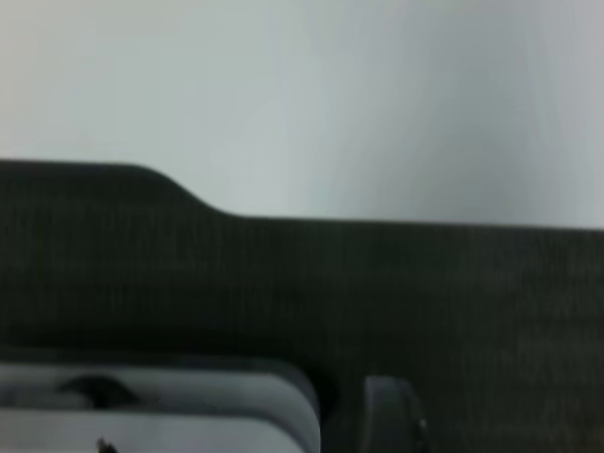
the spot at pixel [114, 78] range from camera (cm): 43
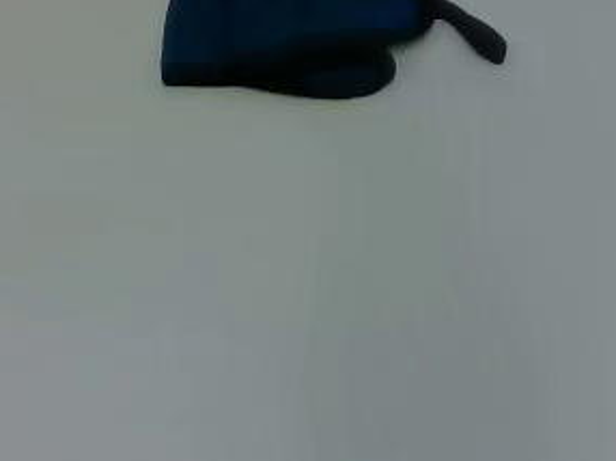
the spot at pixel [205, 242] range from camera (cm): 54
